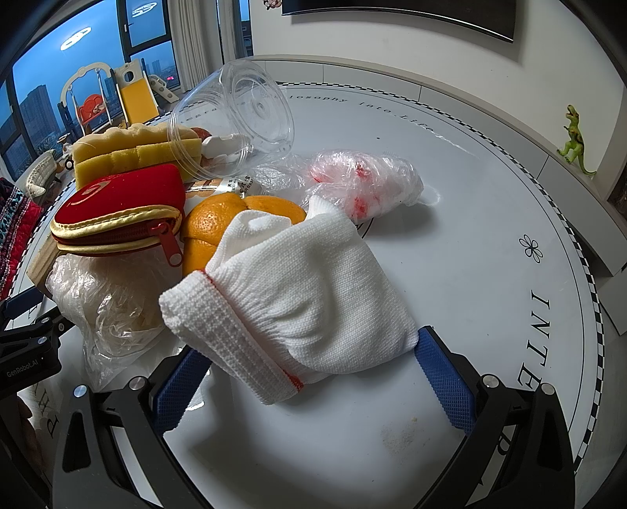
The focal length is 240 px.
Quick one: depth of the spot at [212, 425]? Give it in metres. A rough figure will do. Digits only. 0.09
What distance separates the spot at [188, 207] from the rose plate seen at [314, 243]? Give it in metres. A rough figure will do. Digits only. not in frame
